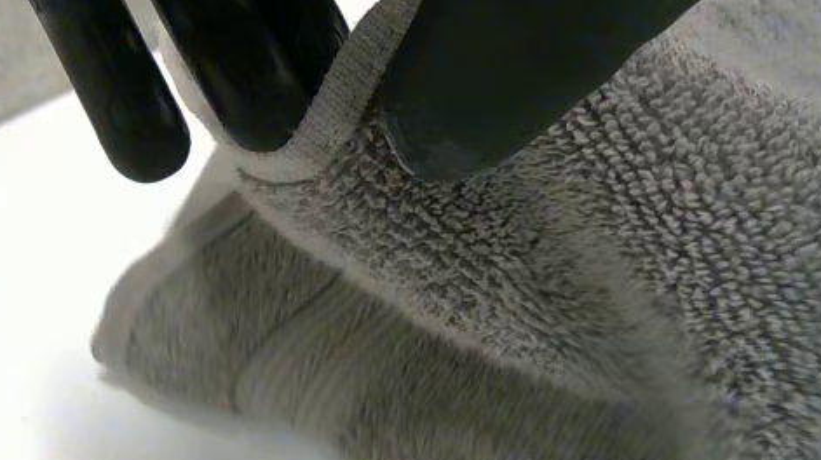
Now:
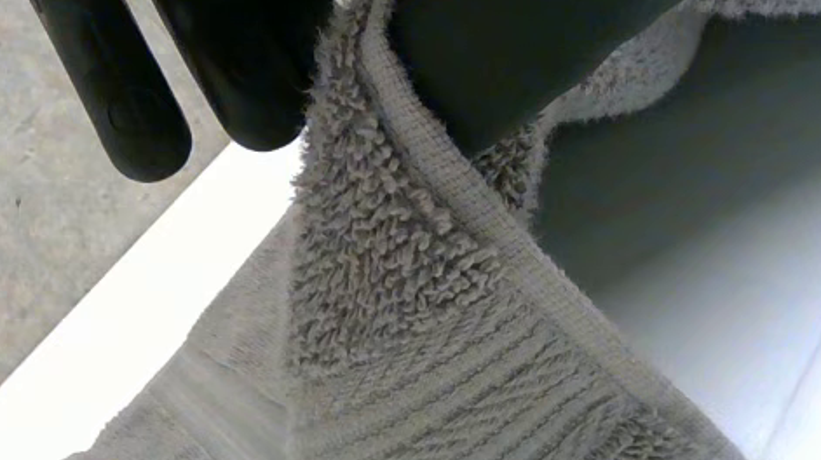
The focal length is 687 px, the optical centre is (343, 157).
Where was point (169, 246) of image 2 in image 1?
[50, 131]
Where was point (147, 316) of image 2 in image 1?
[2, 190]
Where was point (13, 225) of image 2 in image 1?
out of view
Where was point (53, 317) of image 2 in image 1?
out of view
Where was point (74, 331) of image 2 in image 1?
out of view
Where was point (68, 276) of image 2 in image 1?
out of view
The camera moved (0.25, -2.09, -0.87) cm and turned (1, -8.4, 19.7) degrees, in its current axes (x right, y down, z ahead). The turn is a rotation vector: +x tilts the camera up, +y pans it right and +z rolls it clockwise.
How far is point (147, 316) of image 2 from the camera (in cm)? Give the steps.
Match in image 1: (2, 190)
Lens distortion: small
Corrected for the turn = (2, 190) rotated by (-1, 8.4, -19.7) degrees = (148, 290)
Disparity in y = 290 − 316 = -26 px
Pixels from centre = 290 − 157 = 133 px
Depth = (focal length × move down − pixels from centre × move ahead) ÷ disparity = (687 × (-2.09) − 133 × (-0.87)) ÷ (-26) = (-1435.83 − (-115.71)) ÷ (-26) = -1320.12 ÷ (-26) = 50.8 cm
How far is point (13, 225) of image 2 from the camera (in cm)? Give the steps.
Match in image 1: out of view, so can't triangulate
Depth ≈ 58.6 cm
